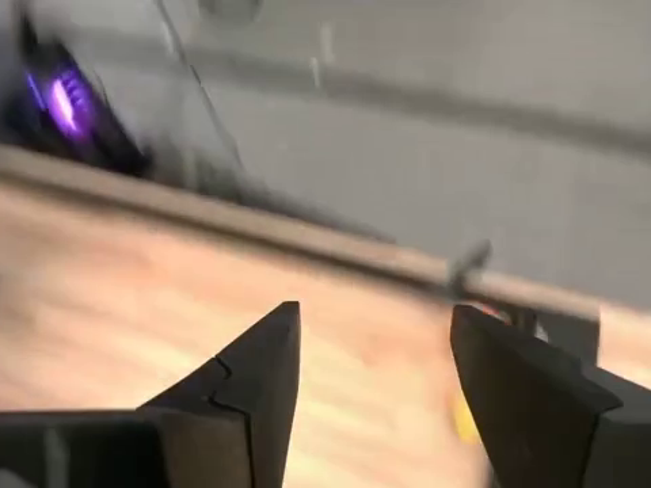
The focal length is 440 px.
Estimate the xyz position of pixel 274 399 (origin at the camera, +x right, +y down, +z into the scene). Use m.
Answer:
(-0.009, 0.026, 0.074)

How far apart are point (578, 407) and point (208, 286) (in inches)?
18.65

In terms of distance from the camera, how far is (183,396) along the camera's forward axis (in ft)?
0.204

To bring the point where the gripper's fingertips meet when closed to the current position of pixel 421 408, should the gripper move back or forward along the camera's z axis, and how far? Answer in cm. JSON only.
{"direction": "forward", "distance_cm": 32.1}

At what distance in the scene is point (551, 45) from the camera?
1.721 m

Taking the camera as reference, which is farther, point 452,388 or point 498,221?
point 498,221

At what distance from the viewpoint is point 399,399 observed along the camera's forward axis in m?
0.435

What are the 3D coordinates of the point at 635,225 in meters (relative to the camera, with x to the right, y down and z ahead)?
(1.010, -0.060, 1.426)

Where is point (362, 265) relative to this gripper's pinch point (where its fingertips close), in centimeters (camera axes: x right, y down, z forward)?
(3.1, 0.4, 38.8)

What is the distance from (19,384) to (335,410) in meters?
0.341

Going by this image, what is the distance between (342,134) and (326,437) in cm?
141.4

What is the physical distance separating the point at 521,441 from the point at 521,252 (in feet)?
4.807

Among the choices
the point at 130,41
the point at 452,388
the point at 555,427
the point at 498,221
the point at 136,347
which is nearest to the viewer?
the point at 555,427

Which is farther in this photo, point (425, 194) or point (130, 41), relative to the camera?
point (130, 41)

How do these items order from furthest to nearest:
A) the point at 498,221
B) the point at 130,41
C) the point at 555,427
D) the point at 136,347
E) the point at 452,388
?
the point at 130,41 > the point at 498,221 > the point at 136,347 > the point at 452,388 > the point at 555,427

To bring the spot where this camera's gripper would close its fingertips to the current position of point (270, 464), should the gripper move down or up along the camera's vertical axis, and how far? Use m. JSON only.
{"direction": "down", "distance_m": 0.018}

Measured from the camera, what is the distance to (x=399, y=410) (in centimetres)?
43.1

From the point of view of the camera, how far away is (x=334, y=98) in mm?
1788

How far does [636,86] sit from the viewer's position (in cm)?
163.9

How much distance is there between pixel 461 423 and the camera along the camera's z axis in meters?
0.421

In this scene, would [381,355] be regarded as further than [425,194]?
No

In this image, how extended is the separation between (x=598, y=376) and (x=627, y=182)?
1748mm

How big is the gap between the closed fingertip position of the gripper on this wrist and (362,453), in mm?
357

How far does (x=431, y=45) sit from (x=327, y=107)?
47.9 centimetres

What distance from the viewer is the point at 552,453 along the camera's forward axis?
0.225 feet

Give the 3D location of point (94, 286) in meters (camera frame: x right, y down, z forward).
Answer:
(-0.270, 0.050, 0.515)

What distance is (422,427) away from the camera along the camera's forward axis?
0.423 metres
